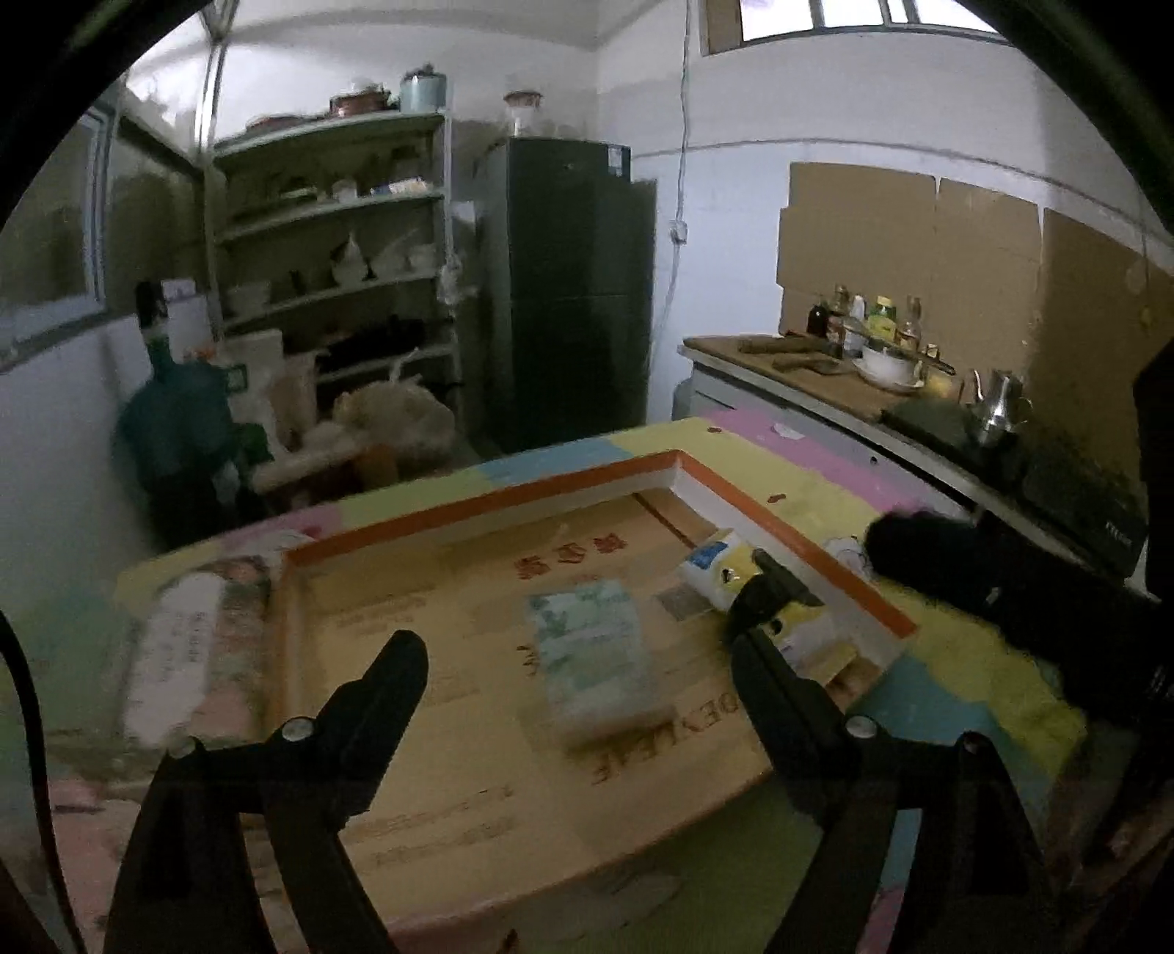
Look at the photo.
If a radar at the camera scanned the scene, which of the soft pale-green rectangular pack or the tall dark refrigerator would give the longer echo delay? The tall dark refrigerator
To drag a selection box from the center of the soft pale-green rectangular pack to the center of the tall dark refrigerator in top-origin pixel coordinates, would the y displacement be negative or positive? Negative
